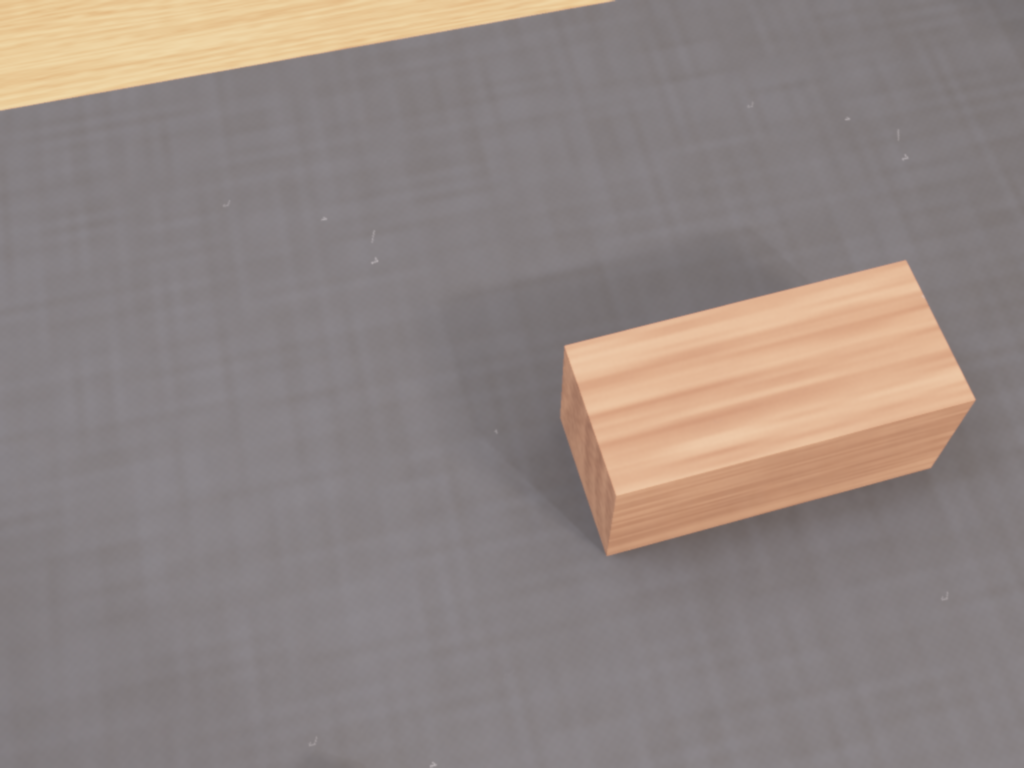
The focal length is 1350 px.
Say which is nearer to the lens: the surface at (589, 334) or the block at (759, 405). the block at (759, 405)
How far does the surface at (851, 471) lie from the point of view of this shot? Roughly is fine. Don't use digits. thirty-three centimetres
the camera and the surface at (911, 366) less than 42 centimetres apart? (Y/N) Y
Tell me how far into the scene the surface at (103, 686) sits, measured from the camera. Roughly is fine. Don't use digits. thirty-two centimetres
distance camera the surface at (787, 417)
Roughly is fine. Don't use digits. thirty-one centimetres
